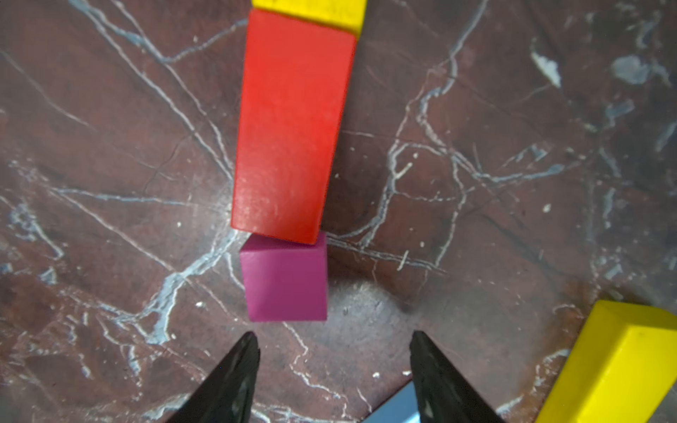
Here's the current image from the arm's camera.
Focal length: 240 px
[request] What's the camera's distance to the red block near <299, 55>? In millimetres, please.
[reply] 65 mm
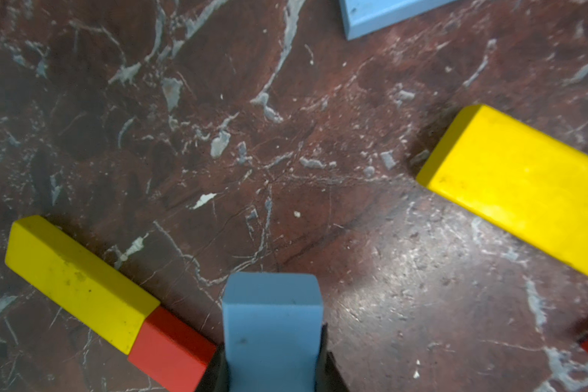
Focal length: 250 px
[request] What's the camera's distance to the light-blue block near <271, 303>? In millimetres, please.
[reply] 72 mm
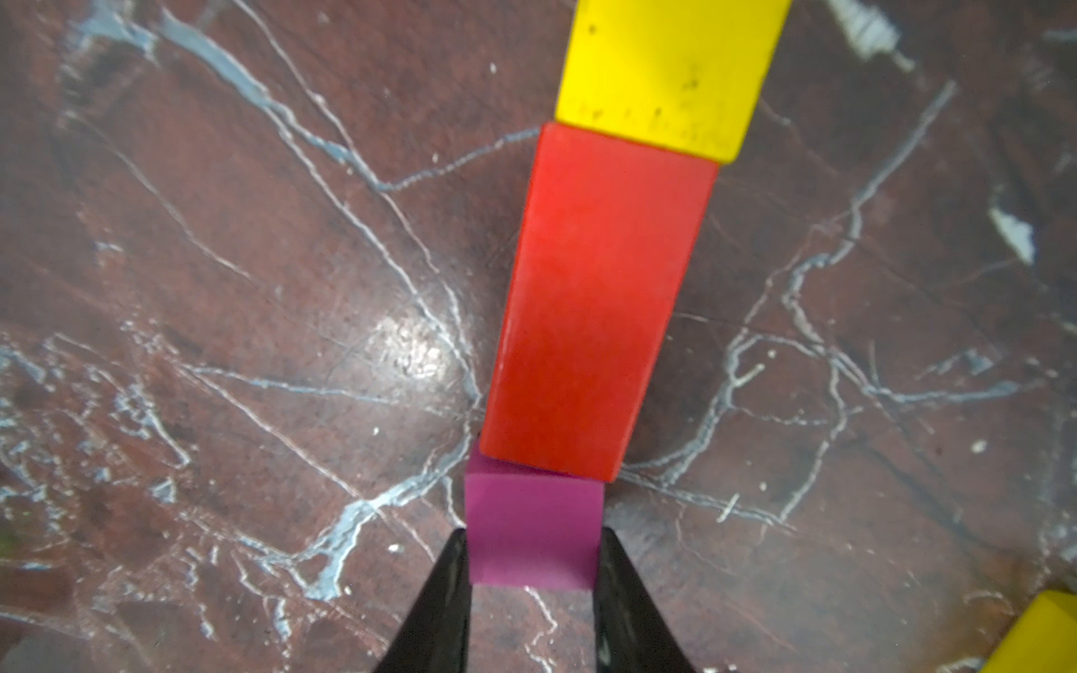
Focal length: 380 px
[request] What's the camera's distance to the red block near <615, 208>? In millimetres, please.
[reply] 62 mm
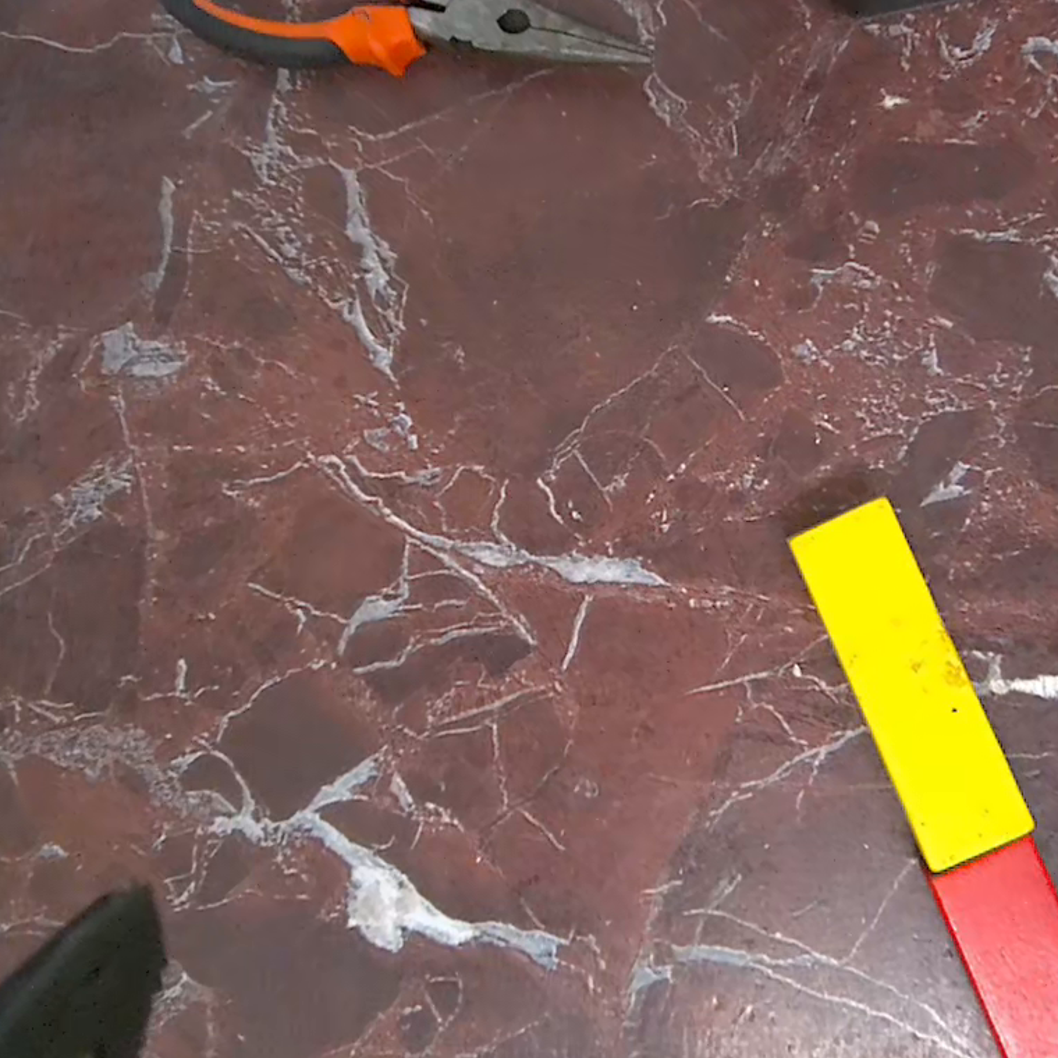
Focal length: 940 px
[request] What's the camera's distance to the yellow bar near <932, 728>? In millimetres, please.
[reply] 253 mm
